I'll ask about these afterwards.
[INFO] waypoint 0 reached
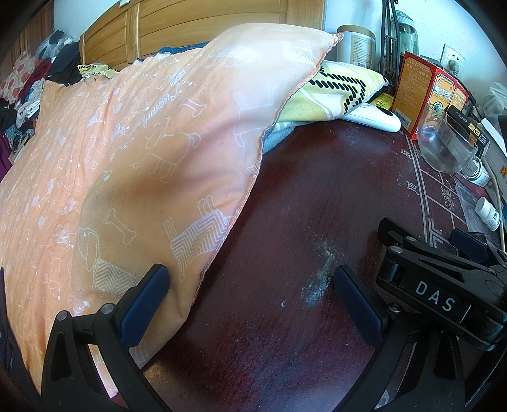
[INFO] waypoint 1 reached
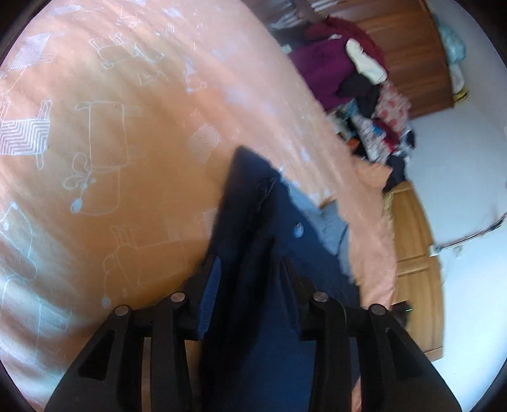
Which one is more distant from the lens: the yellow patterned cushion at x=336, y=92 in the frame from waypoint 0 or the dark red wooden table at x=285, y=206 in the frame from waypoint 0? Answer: The yellow patterned cushion
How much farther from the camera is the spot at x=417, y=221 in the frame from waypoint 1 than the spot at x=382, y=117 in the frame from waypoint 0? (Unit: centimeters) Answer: 104.3 cm
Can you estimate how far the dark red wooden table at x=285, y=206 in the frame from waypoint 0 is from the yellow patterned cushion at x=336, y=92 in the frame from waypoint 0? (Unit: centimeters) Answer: ~10.7 cm
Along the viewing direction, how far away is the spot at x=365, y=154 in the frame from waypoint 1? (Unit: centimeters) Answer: ~131.0 cm
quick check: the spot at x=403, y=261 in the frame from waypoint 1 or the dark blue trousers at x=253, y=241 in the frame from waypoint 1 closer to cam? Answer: The dark blue trousers at x=253, y=241 in the frame from waypoint 1
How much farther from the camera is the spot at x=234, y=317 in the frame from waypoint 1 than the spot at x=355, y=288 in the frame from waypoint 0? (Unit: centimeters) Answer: 5.5 cm
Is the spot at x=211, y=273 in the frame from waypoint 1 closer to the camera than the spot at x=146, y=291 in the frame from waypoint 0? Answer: No
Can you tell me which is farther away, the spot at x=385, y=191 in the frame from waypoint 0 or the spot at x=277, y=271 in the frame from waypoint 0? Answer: The spot at x=385, y=191 in the frame from waypoint 0
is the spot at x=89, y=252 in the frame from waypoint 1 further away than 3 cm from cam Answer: Yes
